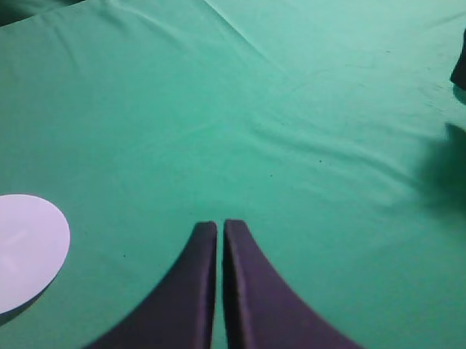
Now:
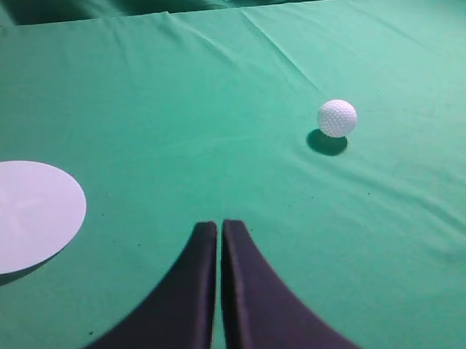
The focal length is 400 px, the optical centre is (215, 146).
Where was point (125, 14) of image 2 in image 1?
[62, 4]
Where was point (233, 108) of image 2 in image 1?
[188, 96]
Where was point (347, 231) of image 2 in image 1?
[304, 202]
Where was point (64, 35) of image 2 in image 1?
[5, 43]
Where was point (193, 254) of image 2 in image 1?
on the gripper
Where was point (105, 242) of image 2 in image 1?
[94, 260]
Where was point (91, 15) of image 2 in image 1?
[29, 13]
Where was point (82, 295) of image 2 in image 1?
[83, 313]
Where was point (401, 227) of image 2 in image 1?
[351, 189]
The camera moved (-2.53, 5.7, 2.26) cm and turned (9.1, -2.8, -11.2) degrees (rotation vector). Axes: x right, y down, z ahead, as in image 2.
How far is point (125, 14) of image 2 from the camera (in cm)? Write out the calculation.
In image 1: (62, 4)
Lens distortion: small
With the camera's turn undone = (62, 4) rotated by (-9.1, 2.8, 11.2) degrees = (113, 50)
Parallax in y = 50 - 14 = 36 px
Pixels from centre = 50 - 146 = -96 px
Depth = (focal length * move down - pixels from centre * move ahead) / parallax = (400 * 5.7 - (-96) * 2.26) / 36 = (2280 - (-216.96)) / 36 = 2496.96 / 36 = 69.4 cm
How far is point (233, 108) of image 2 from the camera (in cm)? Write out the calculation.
In image 1: (188, 96)
Lens distortion: small
With the camera's turn undone = (188, 96) rotated by (-9.1, 2.8, 11.2) degrees = (212, 157)
Parallax in y = 157 - 108 = 49 px
Pixels from centre = 157 - 146 = 11 px
Depth = (focal length * move down - pixels from centre * move ahead) / parallax = (400 * 5.7 - 11 * 2.26) / 49 = (2280 - 24.86) / 49 = 2255.14 / 49 = 46.0 cm
